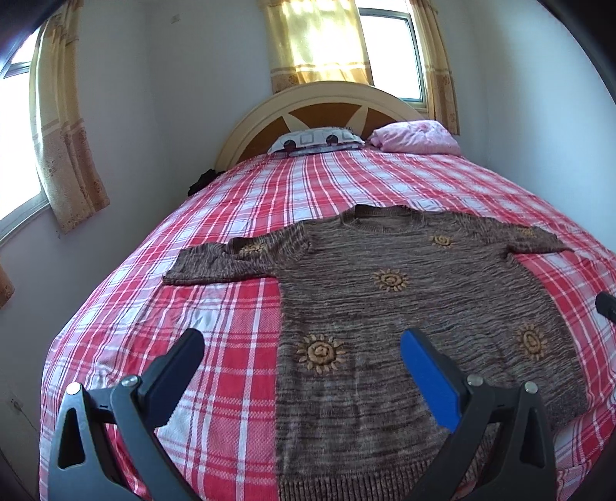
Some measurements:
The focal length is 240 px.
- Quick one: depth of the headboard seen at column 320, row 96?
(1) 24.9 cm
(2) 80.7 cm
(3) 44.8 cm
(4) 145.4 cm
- 4
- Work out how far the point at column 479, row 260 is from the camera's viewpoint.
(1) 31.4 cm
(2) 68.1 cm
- 1
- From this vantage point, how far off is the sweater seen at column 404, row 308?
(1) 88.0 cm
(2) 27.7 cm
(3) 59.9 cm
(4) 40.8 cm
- 2
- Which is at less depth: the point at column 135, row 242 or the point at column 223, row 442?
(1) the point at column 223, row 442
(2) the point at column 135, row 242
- 1
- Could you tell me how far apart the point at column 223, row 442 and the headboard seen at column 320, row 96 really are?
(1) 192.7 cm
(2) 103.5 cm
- 1
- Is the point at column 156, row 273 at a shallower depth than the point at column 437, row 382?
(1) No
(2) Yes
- 1
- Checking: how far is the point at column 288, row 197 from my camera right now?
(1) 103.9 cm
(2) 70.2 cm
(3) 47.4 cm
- 2
